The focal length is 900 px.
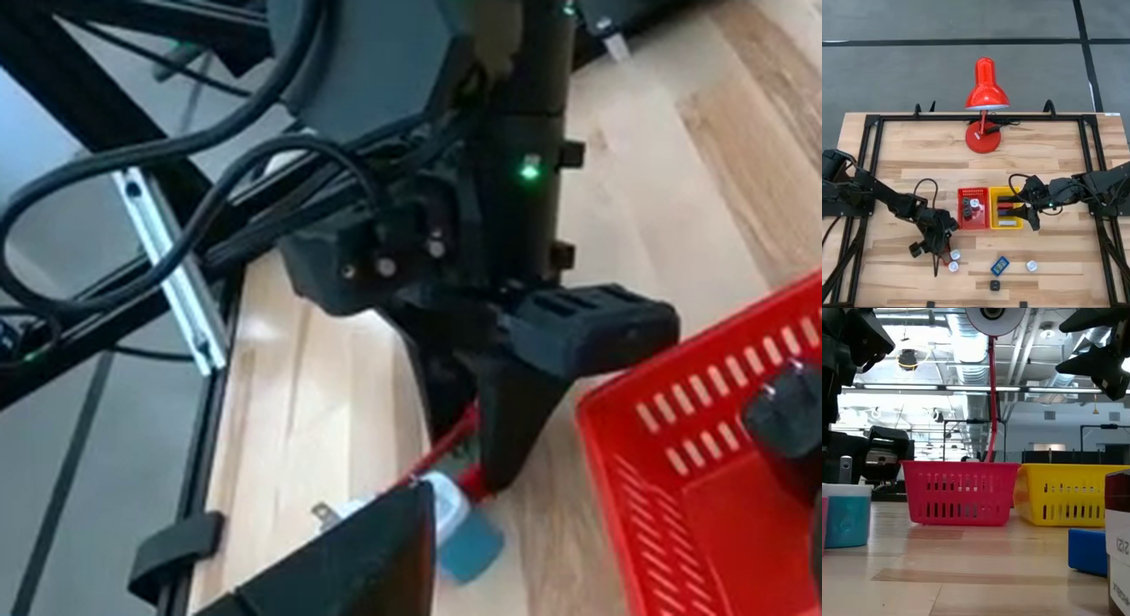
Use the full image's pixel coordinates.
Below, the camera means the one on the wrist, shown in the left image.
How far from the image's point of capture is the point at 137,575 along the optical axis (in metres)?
0.491

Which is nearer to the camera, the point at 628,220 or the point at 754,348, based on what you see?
the point at 754,348

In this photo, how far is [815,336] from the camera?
11.56 inches

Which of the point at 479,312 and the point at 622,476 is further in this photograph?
the point at 479,312

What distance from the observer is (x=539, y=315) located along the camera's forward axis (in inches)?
12.14

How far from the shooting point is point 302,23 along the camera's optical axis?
10.90 inches

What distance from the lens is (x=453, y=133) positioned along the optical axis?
32.3cm

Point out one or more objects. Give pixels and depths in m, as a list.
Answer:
- black adapter [806, 423]: 0.270 m

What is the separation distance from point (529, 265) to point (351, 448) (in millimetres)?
169

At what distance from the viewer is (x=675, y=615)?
25.4cm

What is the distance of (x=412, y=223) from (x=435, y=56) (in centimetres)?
7.5

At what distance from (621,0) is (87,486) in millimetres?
2178

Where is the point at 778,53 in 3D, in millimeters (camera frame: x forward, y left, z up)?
(486, -204, 141)

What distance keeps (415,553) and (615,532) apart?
7.51 inches

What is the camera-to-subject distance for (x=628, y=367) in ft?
1.014

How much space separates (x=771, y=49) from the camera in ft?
1.614

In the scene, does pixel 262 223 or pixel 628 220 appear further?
pixel 262 223

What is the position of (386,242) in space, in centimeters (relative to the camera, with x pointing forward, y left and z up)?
(32.1, 0.7, 2.2)
